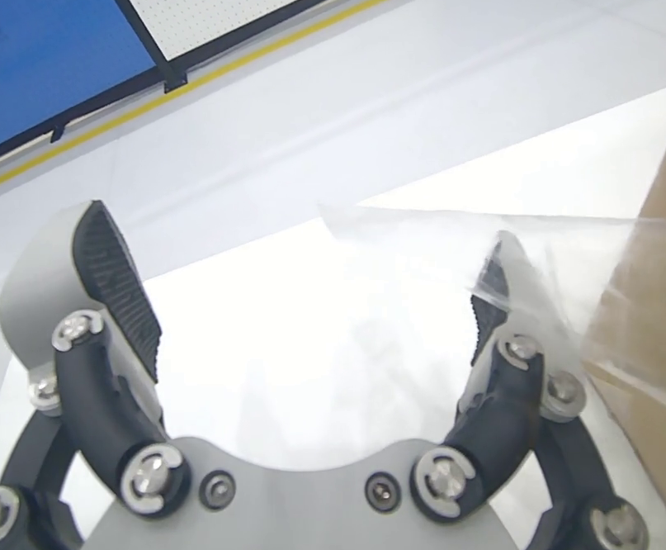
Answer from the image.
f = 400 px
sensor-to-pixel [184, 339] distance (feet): 1.0
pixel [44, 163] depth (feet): 6.0
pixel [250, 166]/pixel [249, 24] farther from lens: pixel [249, 24]
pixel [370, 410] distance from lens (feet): 0.8
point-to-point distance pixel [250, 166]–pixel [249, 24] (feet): 3.3
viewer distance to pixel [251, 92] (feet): 5.4
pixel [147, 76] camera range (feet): 6.0
